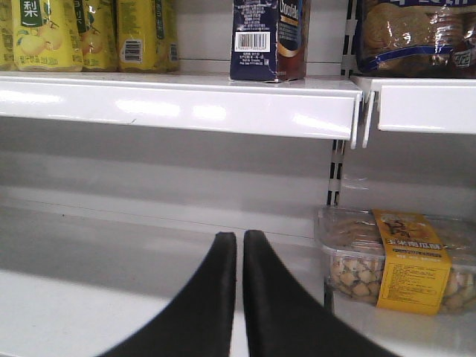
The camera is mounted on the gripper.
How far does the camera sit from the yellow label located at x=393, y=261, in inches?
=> Close to 17.3 inches.
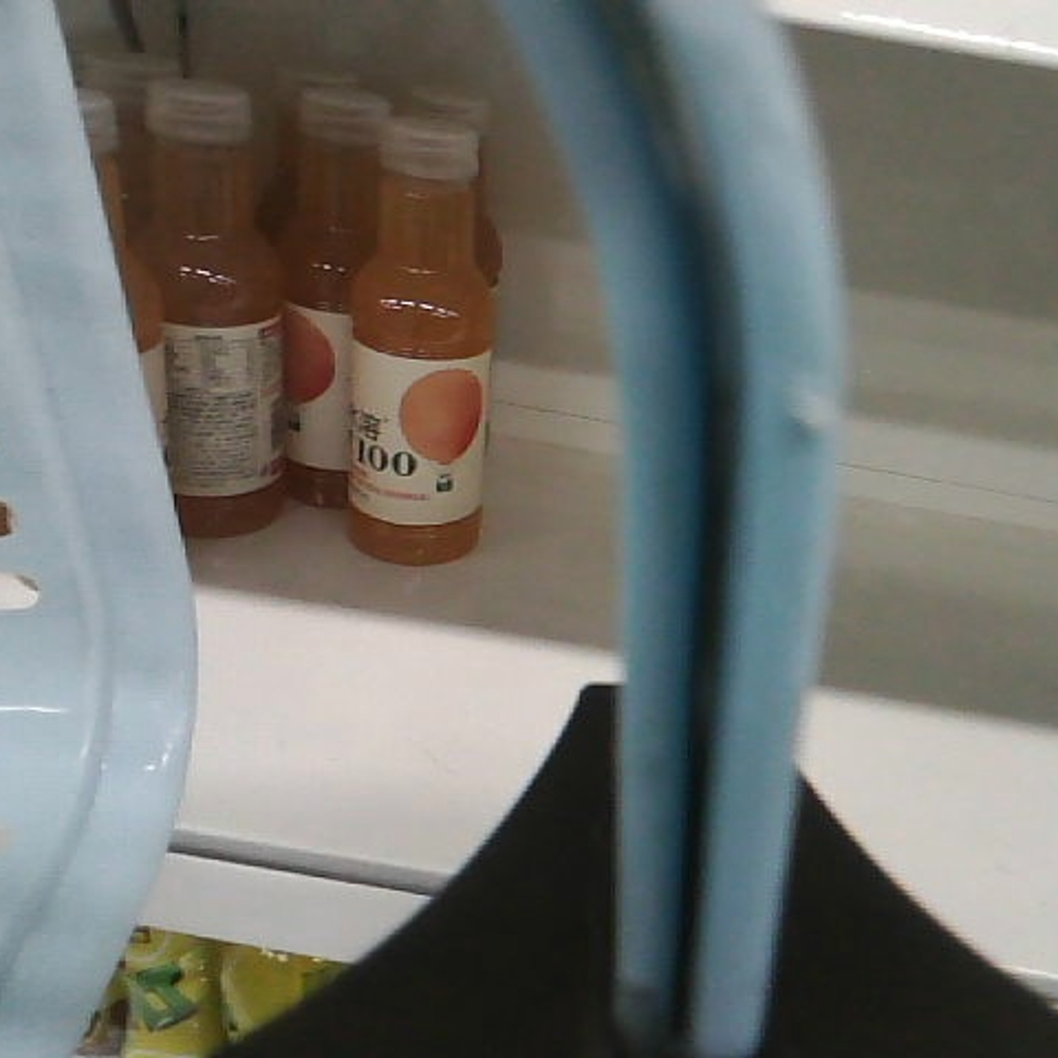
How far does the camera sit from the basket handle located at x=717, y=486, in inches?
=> Close to 2.8 inches.
